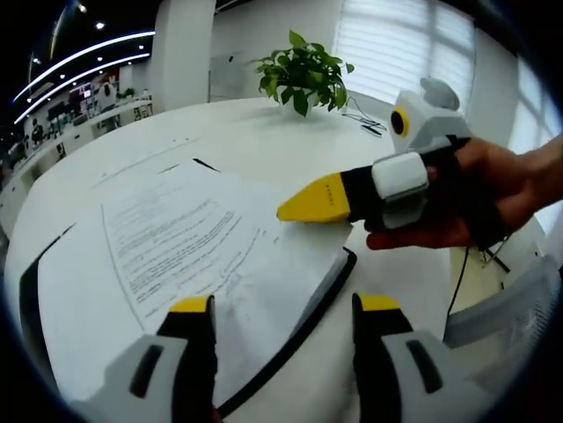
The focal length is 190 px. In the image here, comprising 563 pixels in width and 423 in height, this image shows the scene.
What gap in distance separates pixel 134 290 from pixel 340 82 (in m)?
0.819

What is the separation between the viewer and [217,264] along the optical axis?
0.153 m

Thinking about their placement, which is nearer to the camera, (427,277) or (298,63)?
(427,277)

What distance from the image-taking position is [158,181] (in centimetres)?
23.8

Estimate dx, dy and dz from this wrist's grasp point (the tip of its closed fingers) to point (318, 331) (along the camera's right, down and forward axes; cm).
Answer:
(2.5, 3.9, 1.1)

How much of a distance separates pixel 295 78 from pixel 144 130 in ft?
1.893

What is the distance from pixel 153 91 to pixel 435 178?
3.231 m

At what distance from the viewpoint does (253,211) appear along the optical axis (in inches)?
8.30

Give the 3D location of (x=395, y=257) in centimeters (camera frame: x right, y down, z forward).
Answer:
(13.8, 5.7, 19.4)

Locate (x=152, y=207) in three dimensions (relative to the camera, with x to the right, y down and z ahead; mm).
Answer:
(-167, -5, 195)

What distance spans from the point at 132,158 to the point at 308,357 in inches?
19.19

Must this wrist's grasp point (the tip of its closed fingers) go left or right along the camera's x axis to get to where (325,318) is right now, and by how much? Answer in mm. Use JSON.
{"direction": "right", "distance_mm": 32}

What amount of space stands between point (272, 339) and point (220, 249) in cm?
9.4

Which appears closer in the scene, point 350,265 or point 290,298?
point 290,298

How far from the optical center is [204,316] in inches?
3.06

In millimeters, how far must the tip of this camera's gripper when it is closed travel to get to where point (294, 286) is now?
30

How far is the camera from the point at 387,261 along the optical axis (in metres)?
0.189

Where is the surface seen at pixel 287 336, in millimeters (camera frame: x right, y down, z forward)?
(3, 90, 113)

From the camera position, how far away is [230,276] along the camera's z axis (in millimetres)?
146

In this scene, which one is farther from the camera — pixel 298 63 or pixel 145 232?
pixel 298 63

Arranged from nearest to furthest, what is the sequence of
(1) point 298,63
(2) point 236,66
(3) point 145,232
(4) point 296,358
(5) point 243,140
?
1. (4) point 296,358
2. (3) point 145,232
3. (5) point 243,140
4. (1) point 298,63
5. (2) point 236,66

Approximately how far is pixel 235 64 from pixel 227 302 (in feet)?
11.033

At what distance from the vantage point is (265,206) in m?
0.220

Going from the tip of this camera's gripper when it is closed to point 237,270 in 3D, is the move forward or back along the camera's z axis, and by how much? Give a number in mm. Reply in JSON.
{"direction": "forward", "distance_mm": 36}

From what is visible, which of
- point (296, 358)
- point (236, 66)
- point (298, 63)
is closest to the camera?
point (296, 358)

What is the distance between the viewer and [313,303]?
14.4 cm

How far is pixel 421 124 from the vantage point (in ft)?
0.329
